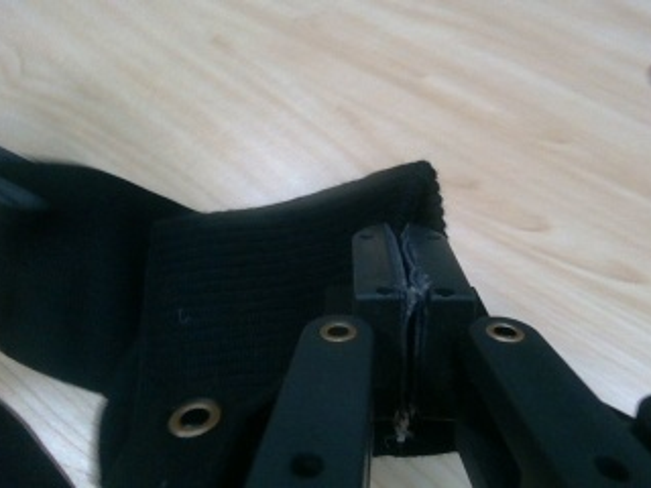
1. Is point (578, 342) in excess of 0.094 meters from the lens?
yes
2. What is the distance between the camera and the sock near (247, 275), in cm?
16
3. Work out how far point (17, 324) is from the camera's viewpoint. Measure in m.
0.19
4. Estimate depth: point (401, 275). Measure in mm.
87
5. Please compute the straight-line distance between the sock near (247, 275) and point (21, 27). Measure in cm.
31
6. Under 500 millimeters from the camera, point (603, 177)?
yes
